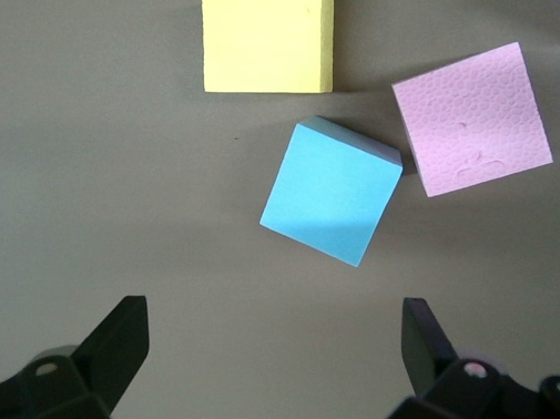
- In standard image pixel coordinates, would the check x(the yellow block @ x=267, y=21) < x(the purple block @ x=469, y=111) pass?
- yes
- Suppose an object were set at the exact midpoint of the blue block @ x=338, y=176 and the purple block @ x=469, y=111. Would it show up right of the blue block @ x=338, y=176 in the image?
- yes
